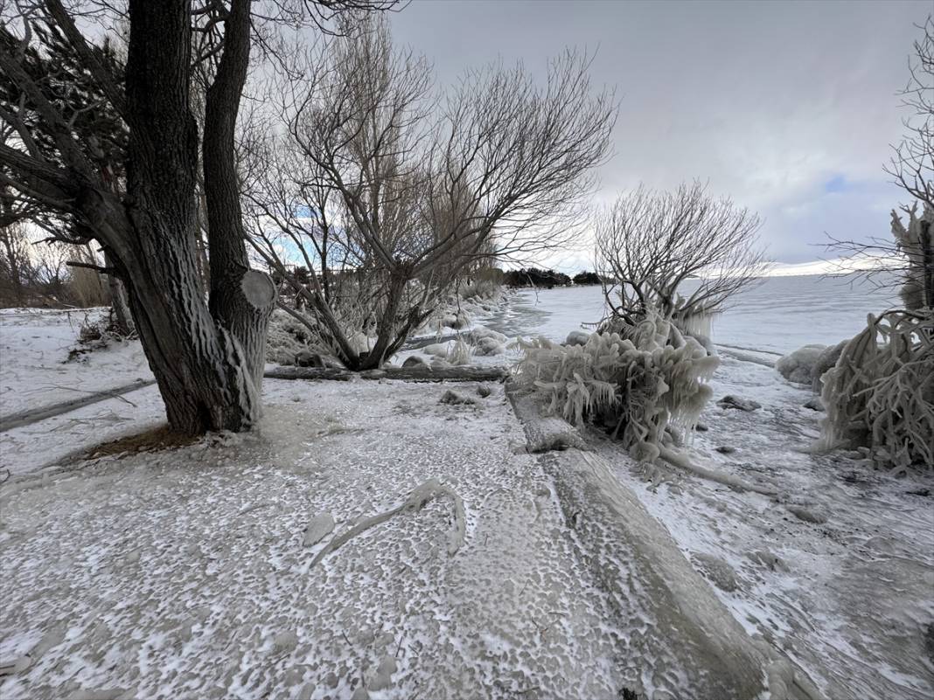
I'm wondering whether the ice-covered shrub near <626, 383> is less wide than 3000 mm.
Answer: Yes
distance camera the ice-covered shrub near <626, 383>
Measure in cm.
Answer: 491.3 cm
